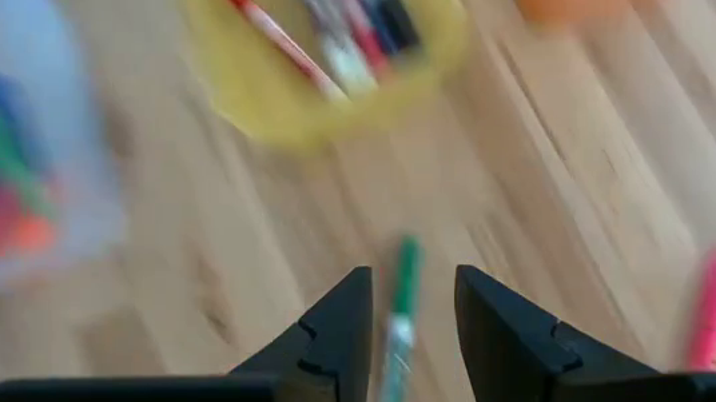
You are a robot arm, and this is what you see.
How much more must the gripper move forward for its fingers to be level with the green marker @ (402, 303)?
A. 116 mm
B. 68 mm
A
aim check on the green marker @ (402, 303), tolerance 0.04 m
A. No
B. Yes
A
